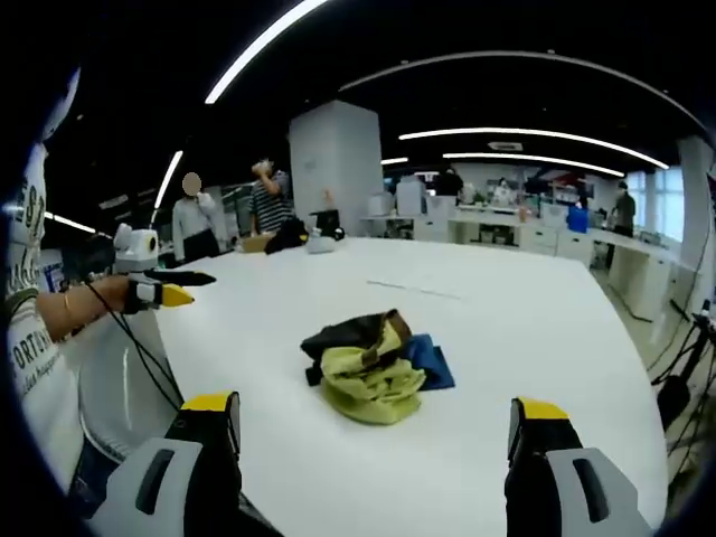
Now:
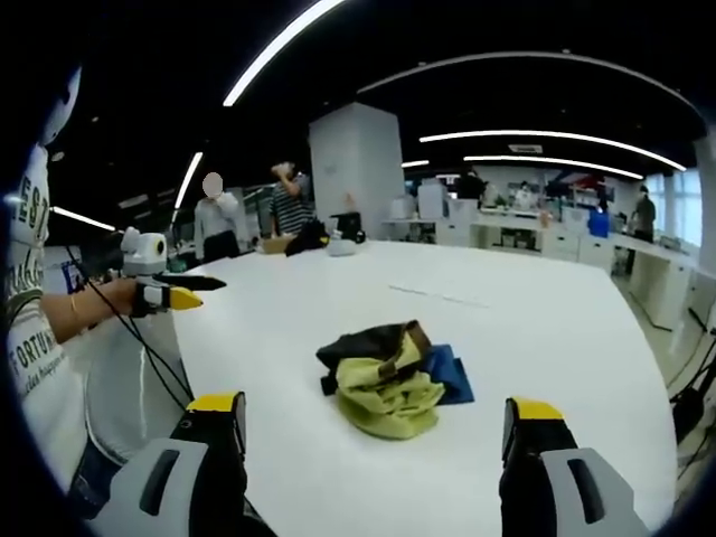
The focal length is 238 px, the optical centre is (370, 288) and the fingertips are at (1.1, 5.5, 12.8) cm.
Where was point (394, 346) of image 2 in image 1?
[375, 334]
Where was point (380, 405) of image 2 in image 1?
[365, 391]
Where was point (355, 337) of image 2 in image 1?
[336, 328]
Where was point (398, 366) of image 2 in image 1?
[380, 352]
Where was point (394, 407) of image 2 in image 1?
[378, 393]
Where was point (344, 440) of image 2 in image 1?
[330, 427]
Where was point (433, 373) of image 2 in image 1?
[414, 359]
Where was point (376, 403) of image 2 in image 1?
[360, 389]
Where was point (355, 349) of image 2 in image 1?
[337, 339]
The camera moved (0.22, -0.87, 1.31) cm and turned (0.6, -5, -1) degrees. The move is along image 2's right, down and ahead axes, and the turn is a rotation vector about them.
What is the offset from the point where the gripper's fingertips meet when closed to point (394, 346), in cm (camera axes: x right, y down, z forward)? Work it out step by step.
In image 1: (375, 334)
Lens distortion: small
Without the rotation = (375, 334) rotated by (-0.6, 5, 1) degrees = (395, 337)
Disparity in y = 337 - 346 = -9 px, too small to triangulate
Depth ≈ 30.3 cm
Right of the camera ≈ 3.2 cm
Down from the camera ≈ 7.5 cm
Offset = (right, down, depth) - fingertips = (3.2, 7.5, 30.3) - (1.1, 5.5, 12.8) = (2.1, 2.0, 17.5) cm
Would closing now pinch that exact spot? no
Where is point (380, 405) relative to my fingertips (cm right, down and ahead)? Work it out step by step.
In image 1: (365, 391)
Lens distortion: too large to triangulate
Depth ≈ 24.8 cm
Right of the camera ≈ 1.2 cm
Down from the camera ≈ 13.3 cm
Offset = (right, down, depth) - fingertips = (1.2, 13.3, 24.8) - (1.1, 5.5, 12.8) = (0.1, 7.8, 12.0) cm
Would closing now pinch that exact spot? no
